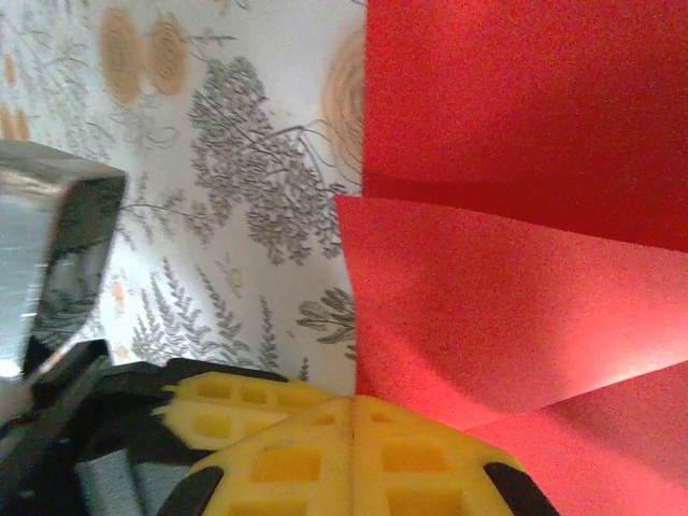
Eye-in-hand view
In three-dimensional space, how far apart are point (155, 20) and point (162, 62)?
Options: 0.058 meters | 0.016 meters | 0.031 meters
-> 0.016 meters
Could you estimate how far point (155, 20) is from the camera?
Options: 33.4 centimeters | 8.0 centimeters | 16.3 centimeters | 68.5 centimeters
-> 16.3 centimeters
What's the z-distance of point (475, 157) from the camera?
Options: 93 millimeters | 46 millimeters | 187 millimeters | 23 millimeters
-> 93 millimeters
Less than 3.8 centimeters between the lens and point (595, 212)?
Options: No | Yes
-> No
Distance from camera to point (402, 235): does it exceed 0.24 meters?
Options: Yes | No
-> No
